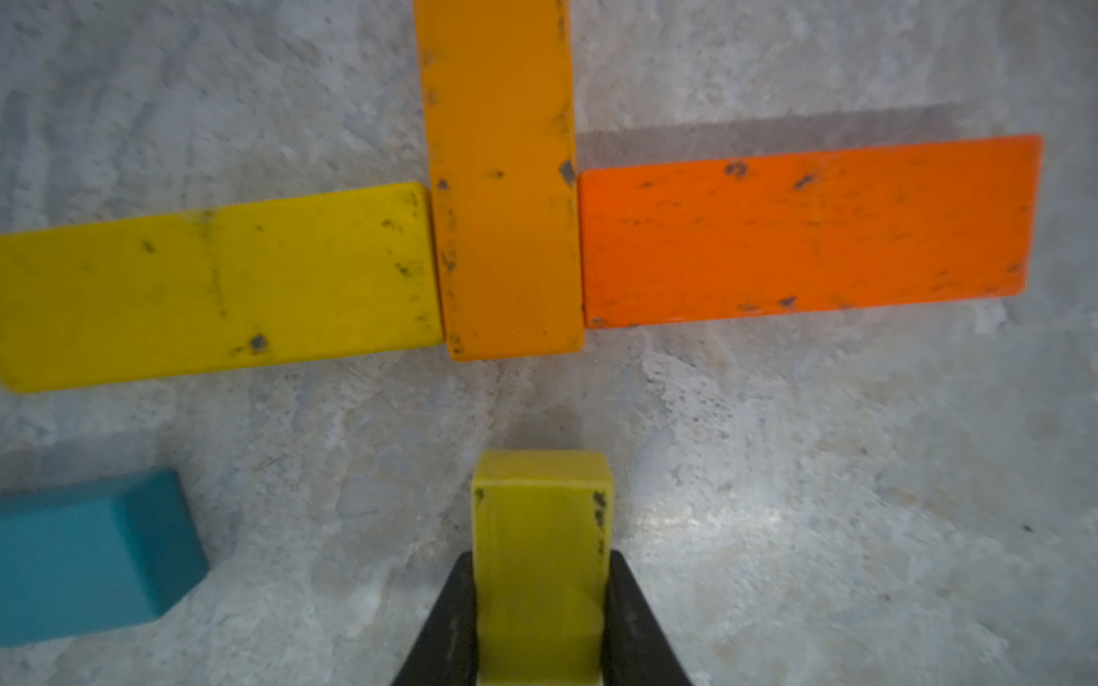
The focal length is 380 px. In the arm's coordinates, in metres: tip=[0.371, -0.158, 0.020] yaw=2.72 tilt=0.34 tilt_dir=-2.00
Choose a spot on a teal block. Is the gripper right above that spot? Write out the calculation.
Teal block: at (100, 551)
Where the gripper would land: (542, 565)
Gap right in the picture: about -0.094 m
Gap up in the picture: about 0.012 m
Picture right, in the arm's axes = (cos(yaw), sin(yaw)) = (cos(2.72), sin(2.72)) = (-0.912, 0.409)
Picture up, in the arm's axes = (-sin(yaw), cos(yaw)) = (-0.409, -0.912)
Move = gap right * picture right + gap up * picture up = -0.094 * (-0.912, 0.409) + 0.012 * (-0.409, -0.912) = (0.081, -0.049) m
Goal = tip + move = (0.371, -0.158) + (0.081, -0.049) = (0.452, -0.207) m
Distance to move = sqrt(0.081^2 + (-0.049)^2) = 0.095 m
Lined up (within 0.02 m)? 0.095 >= 0.02, so no
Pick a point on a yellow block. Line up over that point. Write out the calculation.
Yellow block: at (295, 279)
Where the gripper would land: (542, 565)
Gap right in the picture: about -0.047 m
Gap up in the picture: about 0.066 m
Picture right, in the arm's axes = (cos(yaw), sin(yaw)) = (cos(2.72), sin(2.72)) = (-0.912, 0.409)
Picture up, in the arm's axes = (-sin(yaw), cos(yaw)) = (-0.409, -0.912)
Move = gap right * picture right + gap up * picture up = -0.047 * (-0.912, 0.409) + 0.066 * (-0.409, -0.912) = (0.016, -0.079) m
Goal = tip + move = (0.371, -0.158) + (0.016, -0.079) = (0.387, -0.237) m
Distance to move = sqrt(0.016^2 + (-0.079)^2) = 0.081 m
Lined up before moving (within 0.02 m)? 0.081 >= 0.02, so no
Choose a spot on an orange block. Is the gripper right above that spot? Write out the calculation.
Orange block: at (749, 236)
Where the gripper would land: (542, 565)
Gap right in the picture: about 0.041 m
Gap up in the picture: about 0.072 m
Picture right, in the arm's axes = (cos(yaw), sin(yaw)) = (cos(2.72), sin(2.72)) = (-0.912, 0.409)
Picture up, in the arm's axes = (-sin(yaw), cos(yaw)) = (-0.409, -0.912)
Move = gap right * picture right + gap up * picture up = 0.041 * (-0.912, 0.409) + 0.072 * (-0.409, -0.912) = (-0.067, -0.049) m
Goal = tip + move = (0.371, -0.158) + (-0.067, -0.049) = (0.304, -0.207) m
Distance to move = sqrt((-0.067)^2 + (-0.049)^2) = 0.083 m
Lined up (within 0.02 m)? 0.083 >= 0.02, so no
